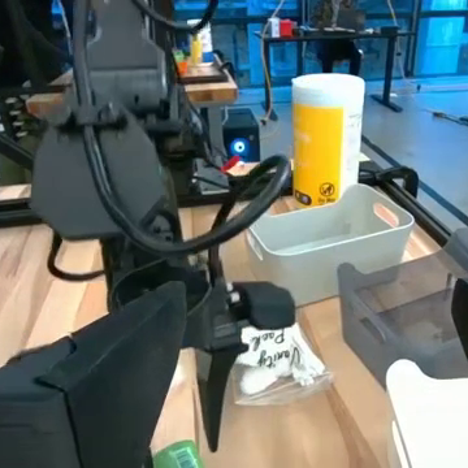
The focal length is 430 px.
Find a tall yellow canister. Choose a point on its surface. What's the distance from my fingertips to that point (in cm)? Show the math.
Where the fingertips would meet: pixel (330, 304), depth ≈ 10.9 cm
Tall yellow canister: pixel (326, 92), depth ≈ 59.3 cm
Ahead = object depth - fingertip depth = 59.3 - 10.9 = 48.4 cm
Right of the fingertips ≈ 4.3 cm
Down from the fingertips ≈ -21.3 cm
Total distance = √(ahead² + right² + down²) = √(48.4² + 4.3² + (-21.3)²) = 53.1 cm
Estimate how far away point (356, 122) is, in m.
0.62
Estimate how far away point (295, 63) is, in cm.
472.4
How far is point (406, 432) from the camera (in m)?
0.28
